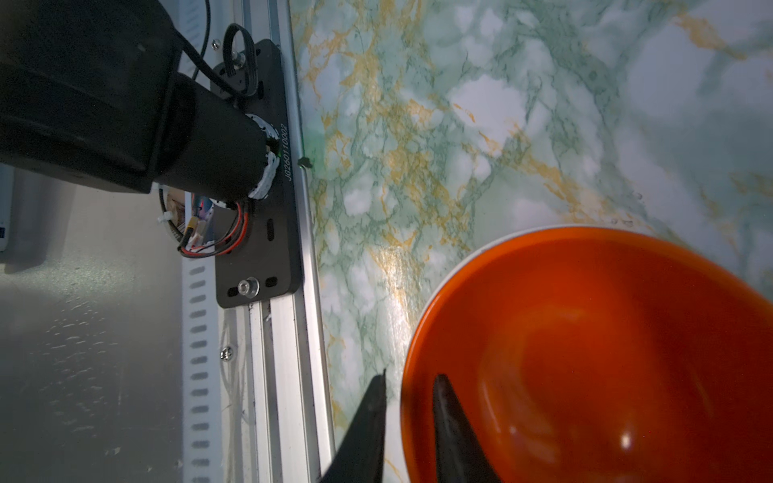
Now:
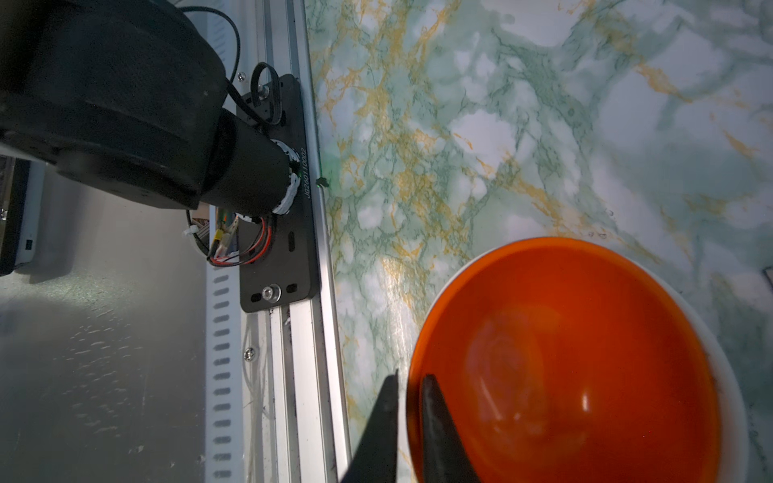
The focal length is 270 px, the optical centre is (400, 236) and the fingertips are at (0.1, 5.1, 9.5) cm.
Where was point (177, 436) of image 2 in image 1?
[154, 439]
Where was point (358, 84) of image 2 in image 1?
[345, 49]
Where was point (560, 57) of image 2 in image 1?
[581, 9]
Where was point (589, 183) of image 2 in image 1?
[613, 160]
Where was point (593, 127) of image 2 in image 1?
[619, 93]
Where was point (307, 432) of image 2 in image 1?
[289, 440]
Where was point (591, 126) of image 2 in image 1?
[617, 92]
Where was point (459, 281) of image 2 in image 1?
[460, 276]
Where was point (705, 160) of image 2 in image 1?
[759, 130]
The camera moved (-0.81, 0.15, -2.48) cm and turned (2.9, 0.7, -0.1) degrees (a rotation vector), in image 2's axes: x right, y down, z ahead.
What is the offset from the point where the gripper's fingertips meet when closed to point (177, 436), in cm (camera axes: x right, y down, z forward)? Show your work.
In image 1: (154, 439)
Lens distortion: small
Corrected for the turn = (154, 439) rotated by (-2.9, -0.7, 0.1) degrees = (137, 463)
Parallax in x = 137 - 177 = -40 px
Pixels from centre = 137 - 400 = -263 px
Depth = (focal length · move right - pixels from centre · move ahead) / parallax = (270 · (-0.81) - (-263) · (-2.48)) / (-40) = (-218.7 - 652.24) / (-40) = -870.94 / (-40) = 21.8 cm
Right of the camera ≈ -18.1 cm
Down from the camera ≈ 15.1 cm
From the fingertips = (right, down, depth) - fingertips = (-18.1, 15.1, 21.8) - (0.1, 5.1, 9.5) = (-18.2, 10.0, 12.3) cm
Is that point where the fingertips would close? no
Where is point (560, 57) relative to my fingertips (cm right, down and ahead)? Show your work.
In image 1: (581, 9)
Lens distortion: small
Corrected for the turn = (581, 9) rotated by (-2.9, -0.7, 0.1) degrees = (570, 33)
Parallax in y = 33 - 57 = -24 px
Pixels from centre = 33 - 236 = -203 px
Depth = (focal length · move down - pixels from centre · move ahead) / parallax = (270 · 0.15 - (-203) · (-2.48)) / (-24) = (40.5 - 503.44) / (-24) = -462.94 / (-24) = 19.3 cm
Right of the camera ≈ 11.4 cm
Down from the camera ≈ -12.0 cm
From the fingertips = (right, down, depth) - fingertips = (11.4, -12.0, 19.3) - (0.1, 5.1, 9.5) = (11.3, -17.1, 9.8) cm
Is that point where the fingertips would close? no
